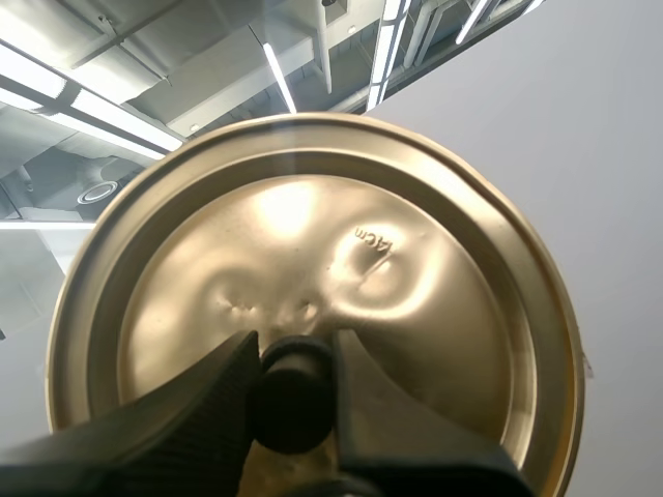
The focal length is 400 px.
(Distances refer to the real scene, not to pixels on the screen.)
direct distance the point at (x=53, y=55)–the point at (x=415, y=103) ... 2.67 m
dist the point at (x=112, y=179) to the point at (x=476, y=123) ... 3.75 m
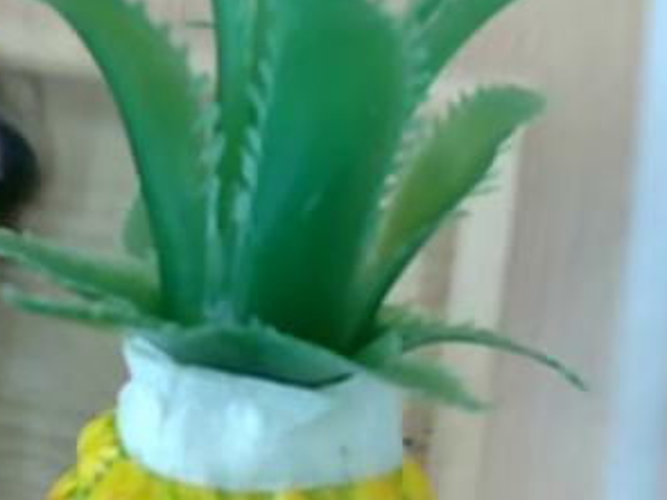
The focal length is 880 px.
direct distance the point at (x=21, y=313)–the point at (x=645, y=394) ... 0.13 m
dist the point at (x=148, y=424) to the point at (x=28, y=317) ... 0.09 m
